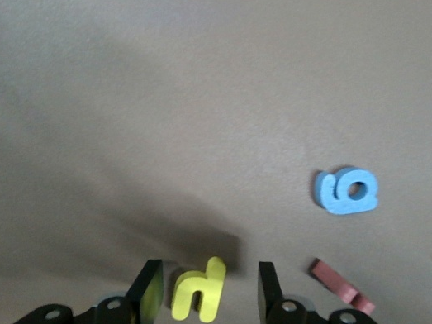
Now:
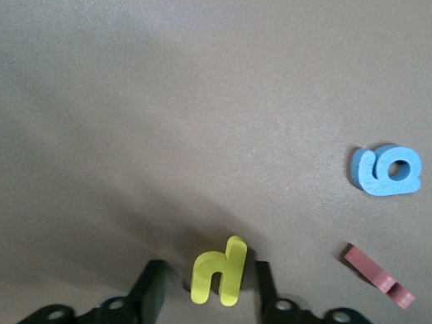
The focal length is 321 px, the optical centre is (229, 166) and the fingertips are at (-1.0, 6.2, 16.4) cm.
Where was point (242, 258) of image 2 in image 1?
[221, 277]
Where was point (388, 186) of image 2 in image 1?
[348, 205]
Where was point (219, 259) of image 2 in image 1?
[199, 279]
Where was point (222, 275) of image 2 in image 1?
[202, 294]
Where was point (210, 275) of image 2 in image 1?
[190, 294]
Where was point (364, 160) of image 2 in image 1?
[326, 183]
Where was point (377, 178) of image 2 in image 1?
[337, 199]
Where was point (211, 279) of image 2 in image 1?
[191, 297]
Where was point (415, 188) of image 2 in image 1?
[373, 206]
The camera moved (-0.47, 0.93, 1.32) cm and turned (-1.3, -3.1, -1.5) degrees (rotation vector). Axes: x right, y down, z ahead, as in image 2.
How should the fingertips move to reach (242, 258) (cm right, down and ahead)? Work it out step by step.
Match in image 1: (221, 277)
Lens distortion: small
Corrected for the turn = (221, 277) rotated by (1.3, 3.1, 1.5) degrees = (236, 269)
Disparity in y = 269 − 258 = 11 px
Pixels from centre = 269 − 166 = 103 px
Depth = (focal length × move down − pixels from centre × move ahead) ÷ disparity = (321 × 0.93 − 103 × 1.32) ÷ 11 = (298.53 − 135.96) ÷ 11 = 162.57 ÷ 11 = 14.8 cm
Right of the camera = (x − centre x) × depth ÷ focal length = (242 − 229) × 14.8 ÷ 321 = 0.6 cm
Down from the camera = (y − centre y) × depth ÷ focal length = (258 − 166) × 14.8 ÷ 321 = 4.2 cm
Offset = (right, down, depth) − fingertips = (0.6, 4.2, 14.8) − (-1.0, 6.2, 16.4) = (1.6, -2.0, -1.6) cm
If I closed now, would that point be between the fingertips? no
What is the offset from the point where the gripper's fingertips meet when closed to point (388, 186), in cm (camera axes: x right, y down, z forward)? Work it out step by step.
Match in image 1: (348, 205)
Lens distortion: small
Corrected for the turn = (348, 205) rotated by (1.3, 3.1, 1.5) degrees = (367, 202)
Disparity in x = 367 − 388 = -21 px
Pixels from centre = 367 − 229 = 138 px
Depth = (focal length × move right − pixels from centre × move ahead) ÷ disparity = (321 × (-0.47) − 138 × 1.32) ÷ (-21) = (-150.87 − 182.16) ÷ (-21) = -333.03 ÷ (-21) = 15.9 cm
Right of the camera = (x − centre x) × depth ÷ focal length = (388 − 229) × 15.9 ÷ 321 = 7.9 cm
Down from the camera = (y − centre y) × depth ÷ focal length = (186 − 166) × 15.9 ÷ 321 = 1.0 cm
Offset = (right, down, depth) − fingertips = (7.9, 1.0, 15.9) − (-1.0, 6.2, 16.4) = (8.9, -5.2, -0.5) cm
If I closed now, would that point be between the fingertips? no
